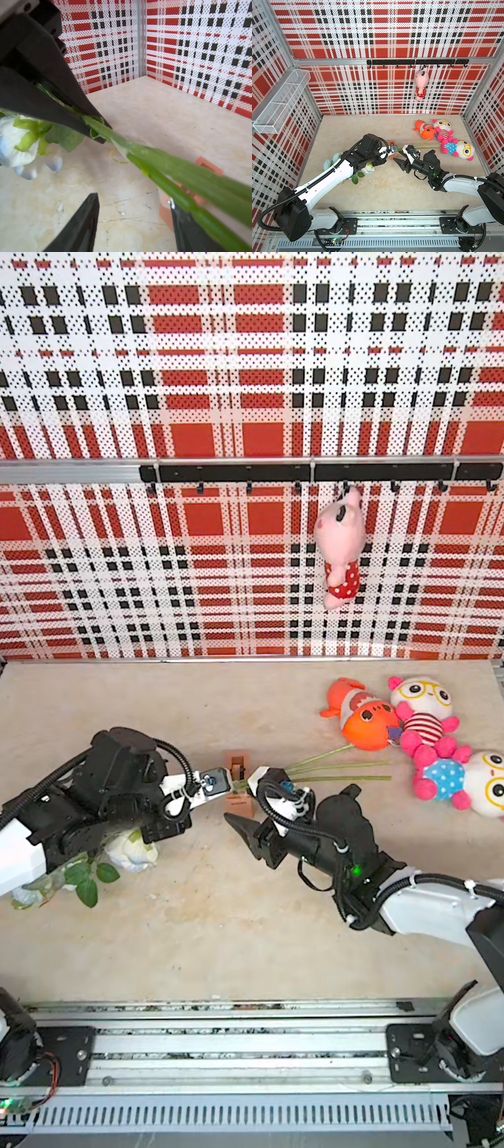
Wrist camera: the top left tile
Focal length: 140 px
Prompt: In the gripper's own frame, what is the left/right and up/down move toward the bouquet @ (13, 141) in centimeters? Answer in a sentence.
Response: Pointing the fingers straight at the bouquet @ (13, 141) calls for a shift of 12.6 cm to the left and 0.7 cm up.

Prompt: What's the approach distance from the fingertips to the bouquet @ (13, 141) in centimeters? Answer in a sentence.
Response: The forward distance from the fingertips along the gripper's axis to the bouquet @ (13, 141) is 5.9 cm.

